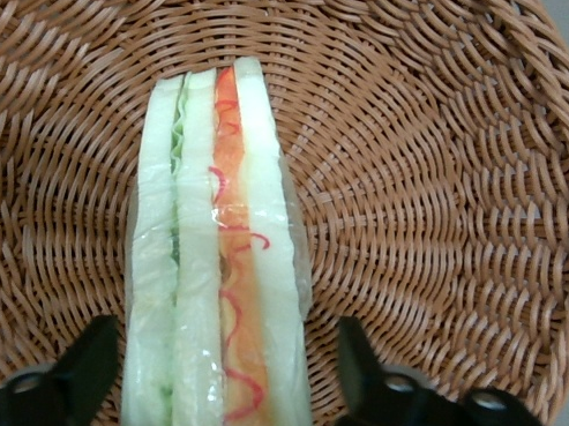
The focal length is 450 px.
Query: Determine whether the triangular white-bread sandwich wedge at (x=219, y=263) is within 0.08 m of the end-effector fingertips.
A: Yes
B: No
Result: A
